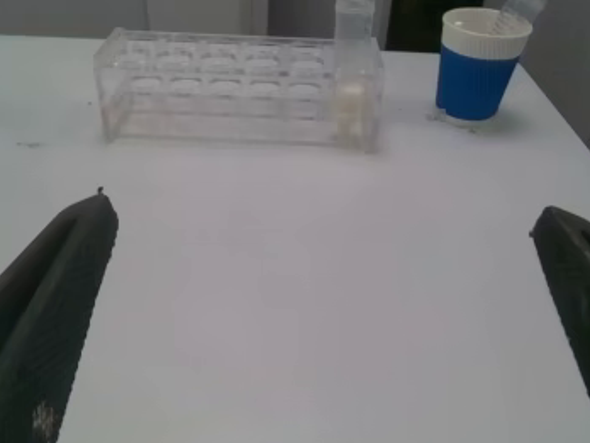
For a two-finger grasp, how wide is the blue-banded paper cup at x=480, y=53 in mm? -> 64
I want to know how far the blue-banded paper cup at x=480, y=53 is from the camera. Use mm. -> 471
What is the longest measurement of the blue-banded paper cup at x=480, y=53 in mm? -> 102
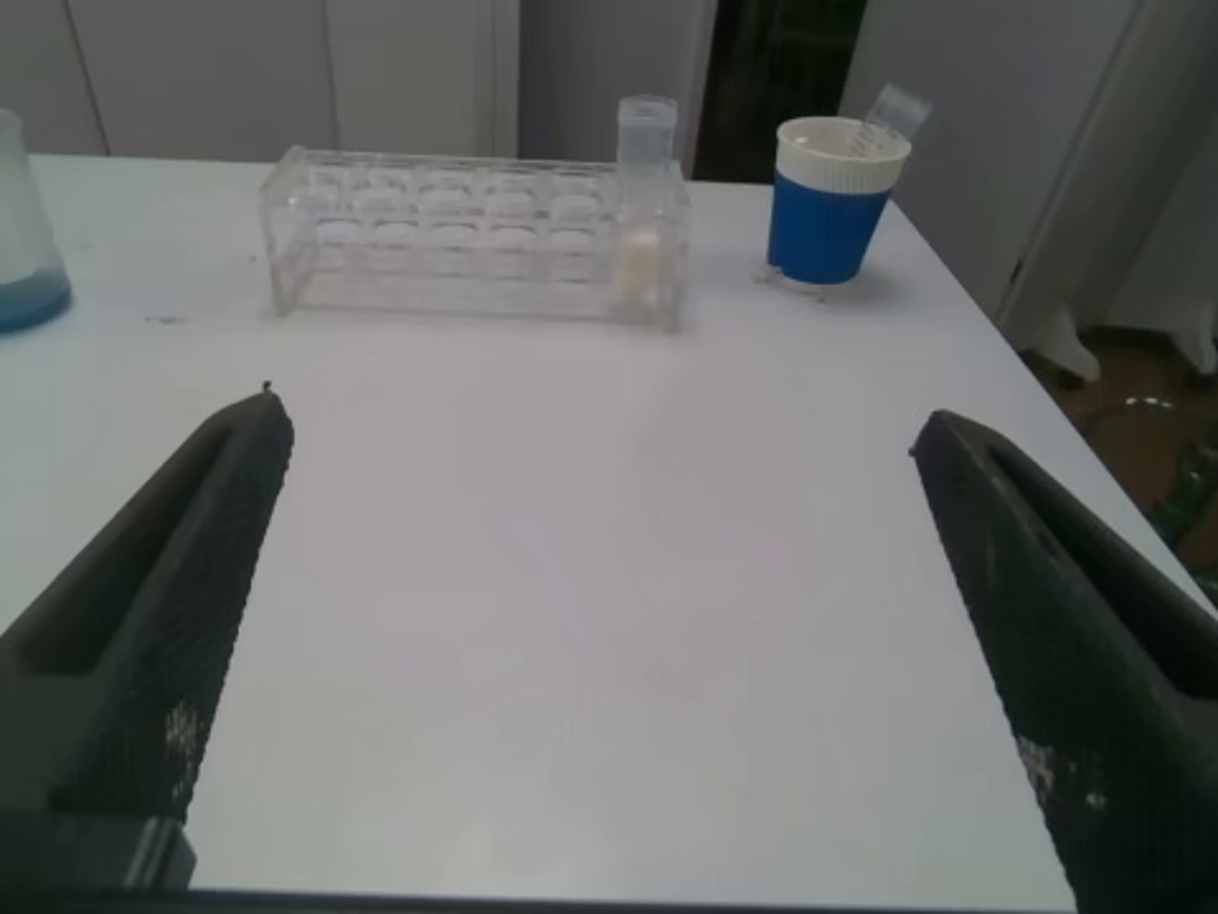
I want to know how far the blue-banded paper cup at x=831, y=191 is from the camera. Use mm. -> 478
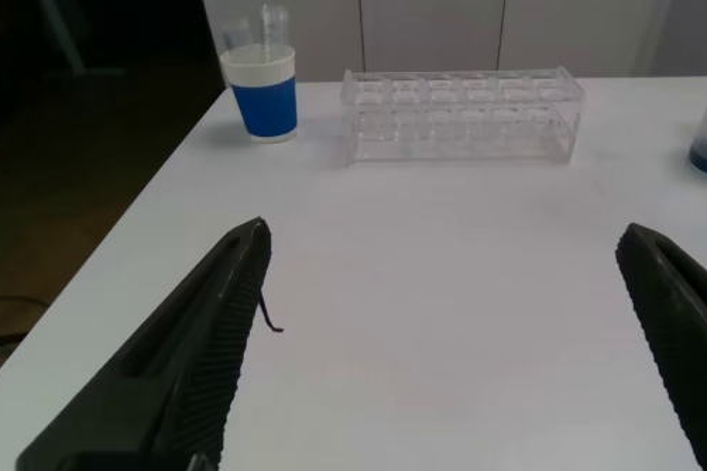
I want to know how far the blue-banded paper cup at x=260, y=76 is from the camera. Use mm. -> 471
